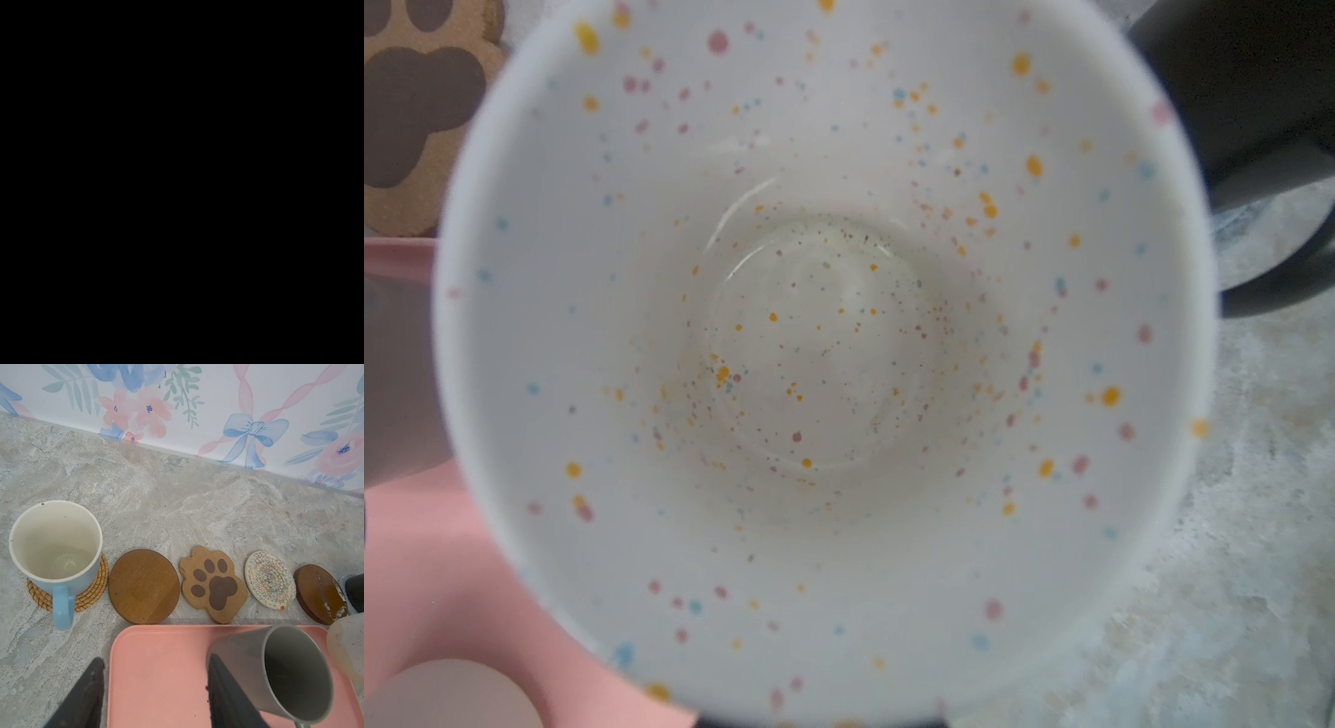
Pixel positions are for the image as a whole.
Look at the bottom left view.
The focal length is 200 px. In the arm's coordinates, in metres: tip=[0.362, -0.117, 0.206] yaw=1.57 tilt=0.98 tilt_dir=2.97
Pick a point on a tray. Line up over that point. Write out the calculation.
Tray: pixel (150, 710)
Where the gripper would land: (113, 670)
Gap right in the image ≈ 0.047 m
Gap up in the image ≈ -0.041 m
Image right, in the arm's axes = (cos(yaw), sin(yaw)) = (cos(1.57), sin(1.57)) = (0.001, 1.000)
Image up, in the arm's axes = (-sin(yaw), cos(yaw)) = (-1.000, 0.001)
Move = gap right × image right + gap up × image up = 0.047 × (0.001, 1.000) + (-0.041) × (-1.000, 0.001) = (0.041, 0.047) m
Target = tip + move = (0.362, -0.117) + (0.041, 0.047) = (0.403, -0.070) m
Length of the move = √(0.041² + 0.047²) = 0.062 m
Lined up to begin with (within 0.02 m)? 0.062 ≥ 0.02, so no
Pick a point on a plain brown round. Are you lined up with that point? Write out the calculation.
Plain brown round: pixel (142, 585)
Where the gripper would land: (113, 670)
Gap right in the image ≈ 0.033 m
Gap up in the image ≈ 0.102 m
Image right, in the arm's axes = (cos(yaw), sin(yaw)) = (cos(1.57), sin(1.57)) = (0.001, 1.000)
Image up, in the arm's axes = (-sin(yaw), cos(yaw)) = (-1.000, 0.001)
Move = gap right × image right + gap up × image up = 0.033 × (0.001, 1.000) + 0.102 × (-1.000, 0.001) = (-0.102, 0.033) m
Target = tip + move = (0.362, -0.117) + (-0.102, 0.033) = (0.260, -0.084) m
Length of the move = √((-0.102)² + 0.033²) = 0.107 m
Lined up (within 0.02 m)? 0.107 ≥ 0.02, so no
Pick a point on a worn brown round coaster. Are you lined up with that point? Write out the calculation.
Worn brown round coaster: pixel (318, 593)
Where the gripper would land: (113, 670)
Gap right in the image ≈ 0.372 m
Gap up in the image ≈ 0.113 m
Image right, in the arm's axes = (cos(yaw), sin(yaw)) = (cos(1.57), sin(1.57)) = (0.001, 1.000)
Image up, in the arm's axes = (-sin(yaw), cos(yaw)) = (-1.000, 0.001)
Move = gap right × image right + gap up × image up = 0.372 × (0.001, 1.000) + 0.113 × (-1.000, 0.001) = (-0.113, 0.372) m
Target = tip + move = (0.362, -0.117) + (-0.113, 0.372) = (0.249, 0.255) m
Length of the move = √((-0.113)² + 0.372²) = 0.389 m
Lined up (within 0.02 m)? 0.389 ≥ 0.02, so no
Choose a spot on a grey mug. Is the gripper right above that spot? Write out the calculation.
Grey mug: pixel (288, 669)
Where the gripper would land: (113, 670)
Gap right in the image ≈ 0.199 m
Gap up in the image ≈ -0.002 m
Image right, in the arm's axes = (cos(yaw), sin(yaw)) = (cos(1.57), sin(1.57)) = (0.001, 1.000)
Image up, in the arm's axes = (-sin(yaw), cos(yaw)) = (-1.000, 0.001)
Move = gap right × image right + gap up × image up = 0.199 × (0.001, 1.000) + (-0.002) × (-1.000, 0.001) = (0.002, 0.199) m
Target = tip + move = (0.362, -0.117) + (0.002, 0.199) = (0.364, 0.082) m
Length of the move = √(0.002² + 0.199²) = 0.199 m
Lined up (within 0.02 m)? 0.199 ≥ 0.02, so no
